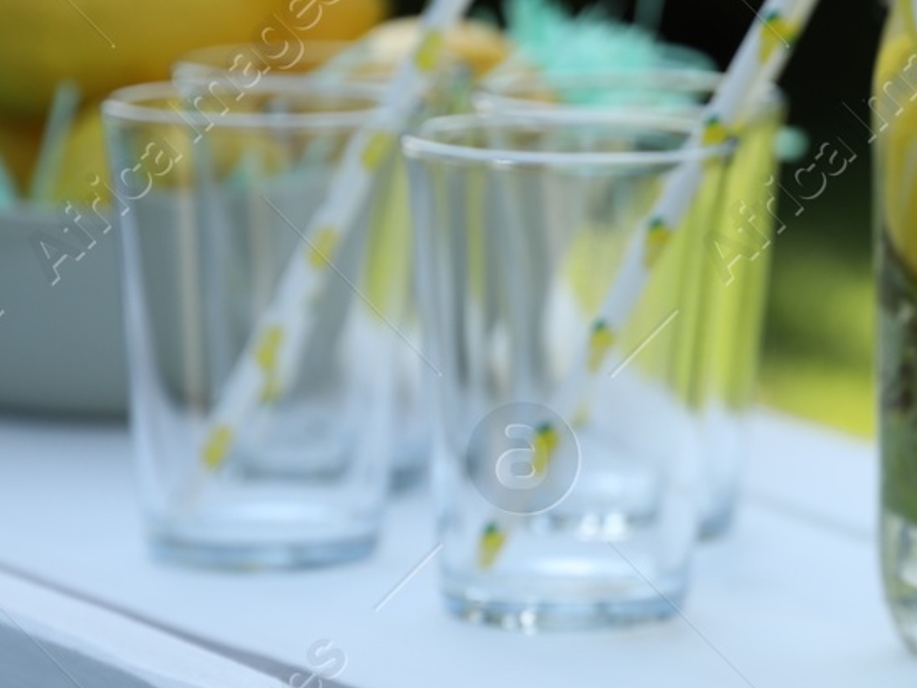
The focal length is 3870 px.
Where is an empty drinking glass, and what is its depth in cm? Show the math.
Pixel: (528, 373)
Edge pixels: (545, 113), (572, 626)
Size in pixels = √((572 − 545)² + (626 − 113)²) = 514 px
Actual size ≈ 10.6 cm
Depth = focal length × actual size ÷ size in pixels = 3870 × 10.6 ÷ 514 = 79.8 cm
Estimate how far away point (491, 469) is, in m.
0.796
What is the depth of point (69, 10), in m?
0.938
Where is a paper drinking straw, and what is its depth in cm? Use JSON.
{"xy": [429, 51], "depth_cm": 84.8}
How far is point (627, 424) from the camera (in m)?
0.809
